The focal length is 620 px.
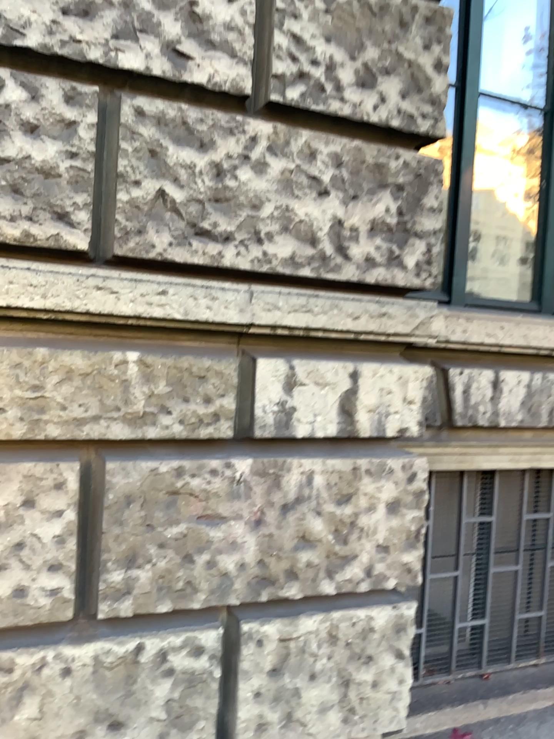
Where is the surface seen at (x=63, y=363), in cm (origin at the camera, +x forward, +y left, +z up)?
(165, 57, -1)

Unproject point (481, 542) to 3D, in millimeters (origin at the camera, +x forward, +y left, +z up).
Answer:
(2893, -966, -850)

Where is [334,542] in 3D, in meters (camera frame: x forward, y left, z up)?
(2.01, -0.19, -0.59)

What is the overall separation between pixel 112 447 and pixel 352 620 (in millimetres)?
997

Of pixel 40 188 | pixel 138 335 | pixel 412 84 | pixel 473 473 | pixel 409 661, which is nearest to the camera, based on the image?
pixel 40 188

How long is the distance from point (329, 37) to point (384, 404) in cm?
118

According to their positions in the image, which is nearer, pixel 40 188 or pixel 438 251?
pixel 40 188

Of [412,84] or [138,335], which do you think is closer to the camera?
[138,335]

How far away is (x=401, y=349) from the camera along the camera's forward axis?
2.35 meters

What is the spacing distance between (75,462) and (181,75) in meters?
1.13

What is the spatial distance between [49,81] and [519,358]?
210 cm

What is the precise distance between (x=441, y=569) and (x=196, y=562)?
1442mm

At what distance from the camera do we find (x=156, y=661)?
1800 mm

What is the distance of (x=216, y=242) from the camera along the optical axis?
1822 mm

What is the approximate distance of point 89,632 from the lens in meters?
1.72

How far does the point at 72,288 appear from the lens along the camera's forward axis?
1.63 m

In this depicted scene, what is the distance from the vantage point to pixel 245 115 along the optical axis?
6.09 feet

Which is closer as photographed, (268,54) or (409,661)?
(268,54)

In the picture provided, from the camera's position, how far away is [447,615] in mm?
2832

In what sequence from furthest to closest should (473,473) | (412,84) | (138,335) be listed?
(473,473) > (412,84) > (138,335)

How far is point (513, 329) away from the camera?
256 centimetres

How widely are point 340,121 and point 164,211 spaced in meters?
0.66

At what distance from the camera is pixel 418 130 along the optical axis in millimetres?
2061
